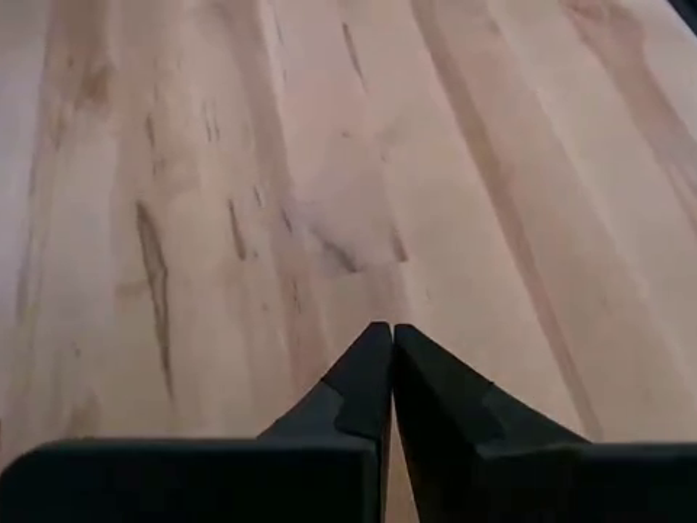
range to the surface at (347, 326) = 0.20 m
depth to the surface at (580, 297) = 0.20 m
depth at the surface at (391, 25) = 0.29 m
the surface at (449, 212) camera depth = 0.22 m
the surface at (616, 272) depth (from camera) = 0.20 m
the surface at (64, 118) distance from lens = 0.27 m
